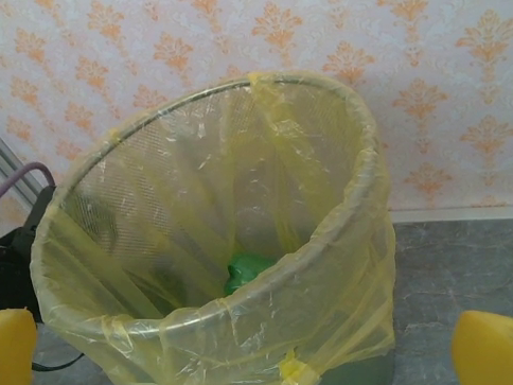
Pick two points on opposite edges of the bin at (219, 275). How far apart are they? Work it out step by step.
True size ≈ 24.9 cm
Edge pixels: (32, 252), (394, 252)
Size in the image = 394 − 32 = 362 px
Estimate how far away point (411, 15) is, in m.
0.426
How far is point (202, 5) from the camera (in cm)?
48.2
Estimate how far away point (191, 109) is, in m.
0.411
